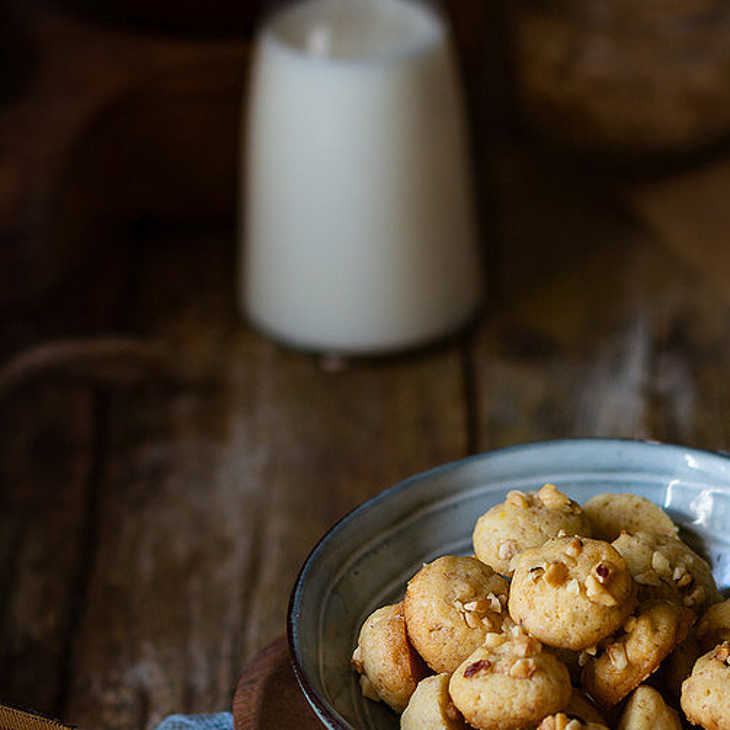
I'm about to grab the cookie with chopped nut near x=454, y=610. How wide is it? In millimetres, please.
Somewhere near 28 mm.
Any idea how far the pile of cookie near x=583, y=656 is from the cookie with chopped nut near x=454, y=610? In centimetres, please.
roughly 3 cm
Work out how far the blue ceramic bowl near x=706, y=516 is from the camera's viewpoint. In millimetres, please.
Around 679 mm.
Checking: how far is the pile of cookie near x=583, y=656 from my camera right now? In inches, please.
It's about 24 in away.
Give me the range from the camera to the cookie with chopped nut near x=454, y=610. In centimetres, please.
About 62 cm.
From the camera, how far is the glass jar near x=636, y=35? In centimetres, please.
99 cm.
